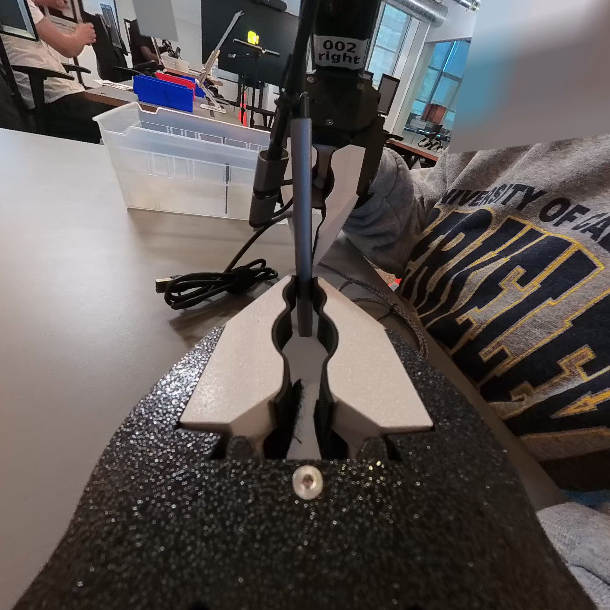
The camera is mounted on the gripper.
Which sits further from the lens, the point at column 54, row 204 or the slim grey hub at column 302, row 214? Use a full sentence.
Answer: When the slim grey hub at column 302, row 214 and the point at column 54, row 204 are compared by camera distance, the farther is the point at column 54, row 204.
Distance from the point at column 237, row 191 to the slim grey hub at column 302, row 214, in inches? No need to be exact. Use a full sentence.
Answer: In the real scene, the slim grey hub at column 302, row 214 and the point at column 237, row 191 are separated by 12 in, point to point.
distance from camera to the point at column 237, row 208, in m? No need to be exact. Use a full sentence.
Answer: The depth of the point at column 237, row 208 is 0.39 m.
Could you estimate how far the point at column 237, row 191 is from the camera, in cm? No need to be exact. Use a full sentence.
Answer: The point at column 237, row 191 is at a depth of 37 cm.
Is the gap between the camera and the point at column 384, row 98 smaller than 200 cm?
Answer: no
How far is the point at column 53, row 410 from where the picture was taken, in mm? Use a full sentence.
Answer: The z-distance from the camera to the point at column 53, row 410 is 150 mm.
